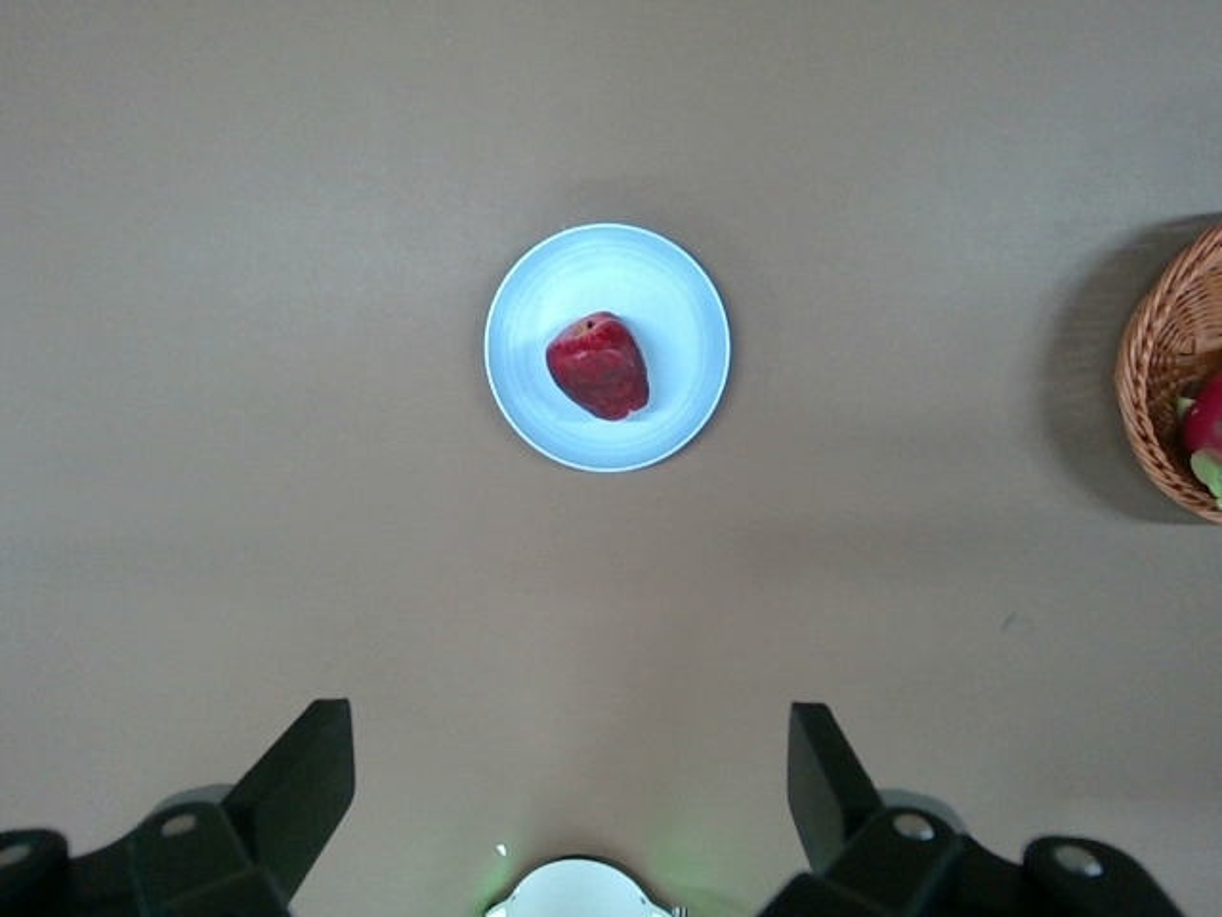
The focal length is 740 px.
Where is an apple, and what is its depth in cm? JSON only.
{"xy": [596, 363], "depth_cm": 55.2}
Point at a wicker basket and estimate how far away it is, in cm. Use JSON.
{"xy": [1173, 335], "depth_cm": 56.0}
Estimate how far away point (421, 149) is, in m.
0.60
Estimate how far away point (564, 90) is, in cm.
58.6
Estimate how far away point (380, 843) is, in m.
0.72
